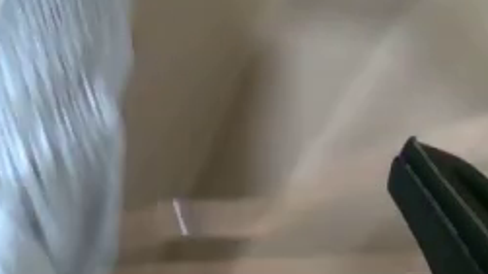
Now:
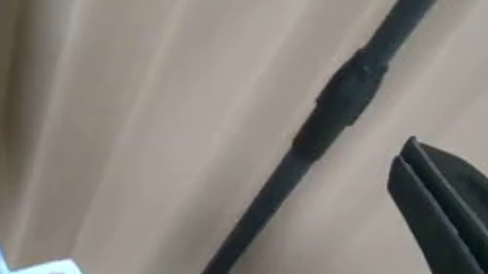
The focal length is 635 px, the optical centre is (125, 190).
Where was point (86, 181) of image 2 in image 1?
out of view
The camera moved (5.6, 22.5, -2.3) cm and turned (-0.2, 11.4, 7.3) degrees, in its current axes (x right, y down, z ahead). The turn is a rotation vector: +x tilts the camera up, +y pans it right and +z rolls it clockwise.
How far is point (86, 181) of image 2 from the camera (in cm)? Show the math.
In image 1: out of view, so can't triangulate
Depth by eye: about 98.1 cm
